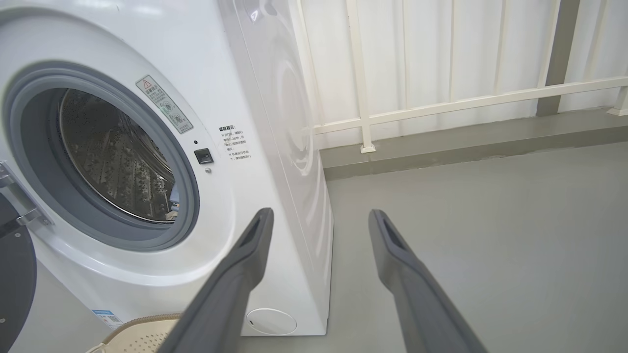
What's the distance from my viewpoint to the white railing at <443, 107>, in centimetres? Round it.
101 centimetres
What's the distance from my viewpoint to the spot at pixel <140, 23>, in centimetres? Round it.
25 centimetres
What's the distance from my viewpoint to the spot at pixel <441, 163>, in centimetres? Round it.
102 centimetres
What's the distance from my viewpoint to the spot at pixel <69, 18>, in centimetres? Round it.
26 centimetres
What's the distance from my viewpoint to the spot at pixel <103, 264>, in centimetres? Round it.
48 centimetres
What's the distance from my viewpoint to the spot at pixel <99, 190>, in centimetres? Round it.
51 centimetres
